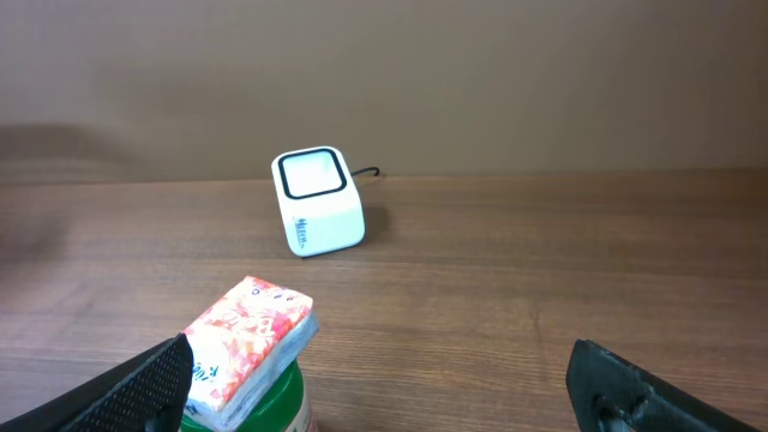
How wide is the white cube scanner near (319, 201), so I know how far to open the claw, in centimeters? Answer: 9 cm.
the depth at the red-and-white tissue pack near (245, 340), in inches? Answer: 7 in.
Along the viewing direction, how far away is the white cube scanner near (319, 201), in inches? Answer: 17 in.
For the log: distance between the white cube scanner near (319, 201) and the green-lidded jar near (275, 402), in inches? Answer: 10 in.
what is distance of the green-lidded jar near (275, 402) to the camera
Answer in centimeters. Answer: 19 cm.
